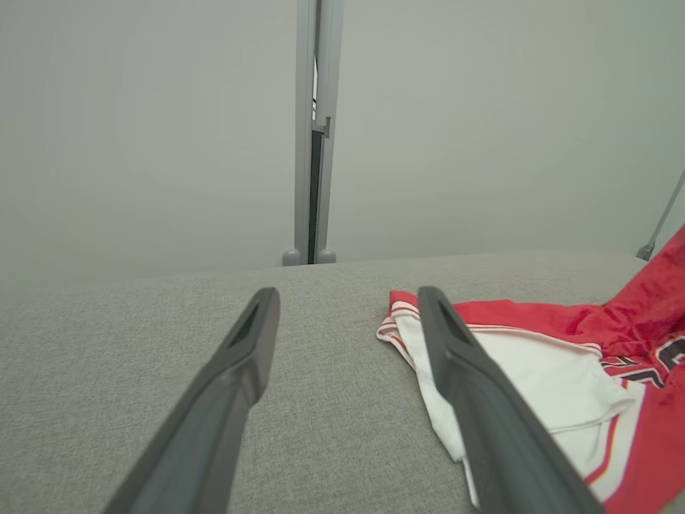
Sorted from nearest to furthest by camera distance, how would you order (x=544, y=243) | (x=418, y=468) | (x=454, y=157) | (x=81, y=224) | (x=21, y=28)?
(x=418, y=468) < (x=21, y=28) < (x=81, y=224) < (x=454, y=157) < (x=544, y=243)

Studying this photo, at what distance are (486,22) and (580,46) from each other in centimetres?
23.7

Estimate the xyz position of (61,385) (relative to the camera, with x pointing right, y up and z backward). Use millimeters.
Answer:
(-183, -83, -224)

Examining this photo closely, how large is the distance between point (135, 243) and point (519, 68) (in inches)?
32.14

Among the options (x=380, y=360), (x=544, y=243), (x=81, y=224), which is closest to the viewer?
(x=380, y=360)

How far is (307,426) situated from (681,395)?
0.853 ft

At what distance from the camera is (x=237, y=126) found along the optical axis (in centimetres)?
61.6

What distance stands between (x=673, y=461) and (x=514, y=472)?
0.229 meters

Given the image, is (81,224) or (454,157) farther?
(454,157)

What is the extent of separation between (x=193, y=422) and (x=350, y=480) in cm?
14.9

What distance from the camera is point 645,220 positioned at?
3.249 ft

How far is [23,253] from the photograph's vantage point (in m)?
0.606

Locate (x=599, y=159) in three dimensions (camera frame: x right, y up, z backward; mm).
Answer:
(642, 245, -842)

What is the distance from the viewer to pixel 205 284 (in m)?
0.364

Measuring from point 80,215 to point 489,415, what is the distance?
0.730 meters

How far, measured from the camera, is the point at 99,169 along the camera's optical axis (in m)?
0.586

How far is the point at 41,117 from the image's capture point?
20.96 inches

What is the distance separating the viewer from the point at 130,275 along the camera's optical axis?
674mm

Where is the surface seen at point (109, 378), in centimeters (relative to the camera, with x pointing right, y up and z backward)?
(-15.6, -8.1, -23.2)

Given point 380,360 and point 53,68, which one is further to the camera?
point 53,68

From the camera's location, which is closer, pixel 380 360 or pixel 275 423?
pixel 275 423

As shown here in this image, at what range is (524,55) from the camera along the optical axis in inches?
26.75

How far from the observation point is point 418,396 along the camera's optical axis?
0.756 ft
